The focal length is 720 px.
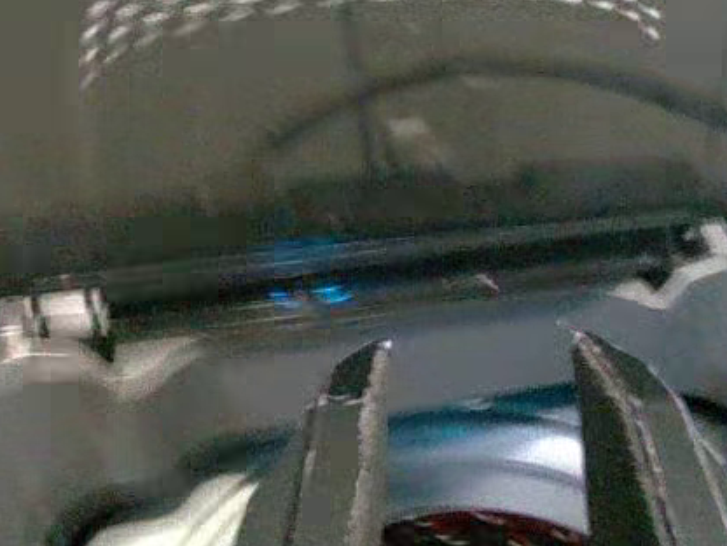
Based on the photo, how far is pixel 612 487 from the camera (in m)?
0.082

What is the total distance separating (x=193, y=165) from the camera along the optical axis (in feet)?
1.027

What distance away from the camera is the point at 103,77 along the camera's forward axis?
29.4 centimetres

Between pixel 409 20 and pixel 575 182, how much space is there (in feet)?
0.400

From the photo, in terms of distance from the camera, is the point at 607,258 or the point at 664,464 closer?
the point at 664,464

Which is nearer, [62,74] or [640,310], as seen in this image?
[62,74]

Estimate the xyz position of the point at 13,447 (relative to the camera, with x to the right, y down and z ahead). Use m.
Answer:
(-0.150, 0.075, 0.304)

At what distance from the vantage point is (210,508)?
396 mm

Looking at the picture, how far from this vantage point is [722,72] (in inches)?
14.13

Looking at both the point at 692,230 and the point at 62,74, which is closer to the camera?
the point at 62,74

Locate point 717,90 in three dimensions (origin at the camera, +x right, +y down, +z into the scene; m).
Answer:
(0.187, -0.097, 0.361)

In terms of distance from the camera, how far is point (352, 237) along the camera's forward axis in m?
0.349

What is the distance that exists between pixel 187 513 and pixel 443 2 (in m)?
0.291

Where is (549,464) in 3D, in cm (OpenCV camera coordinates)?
(11.8, 12.2, 44.0)

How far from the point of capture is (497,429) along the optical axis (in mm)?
426

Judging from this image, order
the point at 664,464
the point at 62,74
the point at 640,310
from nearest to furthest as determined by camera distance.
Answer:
the point at 664,464, the point at 62,74, the point at 640,310

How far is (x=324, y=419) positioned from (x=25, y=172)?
0.267m

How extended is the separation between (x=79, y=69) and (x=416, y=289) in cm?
18.5

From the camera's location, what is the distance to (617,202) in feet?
1.221

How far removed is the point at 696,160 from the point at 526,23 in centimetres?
12.9

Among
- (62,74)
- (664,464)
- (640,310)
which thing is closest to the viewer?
(664,464)

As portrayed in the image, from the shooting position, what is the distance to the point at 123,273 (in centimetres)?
32.9

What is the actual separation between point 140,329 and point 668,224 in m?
0.280
